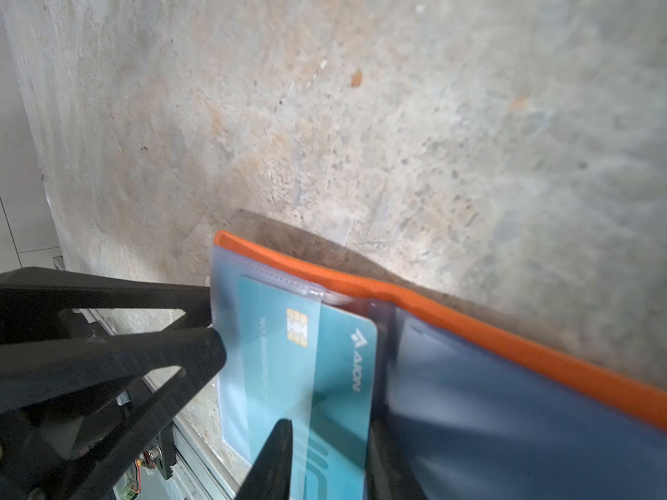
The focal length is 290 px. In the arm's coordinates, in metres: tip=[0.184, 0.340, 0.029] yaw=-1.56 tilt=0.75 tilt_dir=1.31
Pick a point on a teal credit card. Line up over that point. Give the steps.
Teal credit card: pixel (328, 371)
Going straight down, the gripper lands at: (324, 432)
Gap right in the picture ≈ 0.001 m
Gap up in the picture ≈ 0.021 m
Picture right, in the arm's axes = (cos(yaw), sin(yaw)) = (cos(-1.56), sin(-1.56)) = (0.011, -1.000)
Picture up, in the arm's axes = (-sin(yaw), cos(yaw)) = (1.000, 0.011)
Move = gap right · picture right + gap up · picture up = 0.001 · (0.011, -1.000) + 0.021 · (1.000, 0.011) = (0.021, -0.001) m
Target = tip + move = (0.184, 0.340) + (0.021, -0.001) = (0.205, 0.339) m
Length of the move = √(0.021² + (-0.001)²) = 0.021 m
Lined up before moving (within 0.02 m)? 0.021 ≥ 0.02, so no
